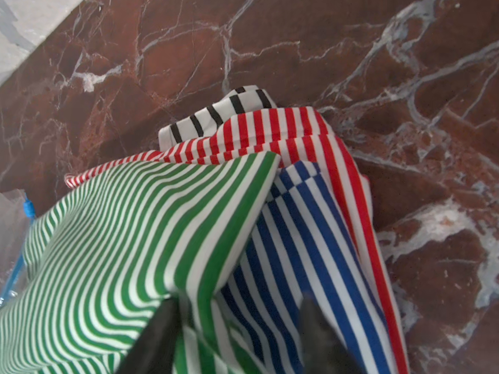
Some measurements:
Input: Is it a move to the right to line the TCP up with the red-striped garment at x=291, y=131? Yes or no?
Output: yes
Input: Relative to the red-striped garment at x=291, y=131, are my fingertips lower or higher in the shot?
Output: In the shot, the fingertips appear lower than the red-striped garment at x=291, y=131.
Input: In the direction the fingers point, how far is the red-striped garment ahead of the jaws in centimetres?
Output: Around 9.1 centimeters forward.
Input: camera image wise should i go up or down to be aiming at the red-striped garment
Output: Go up.
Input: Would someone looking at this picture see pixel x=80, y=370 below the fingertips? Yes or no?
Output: Yes.
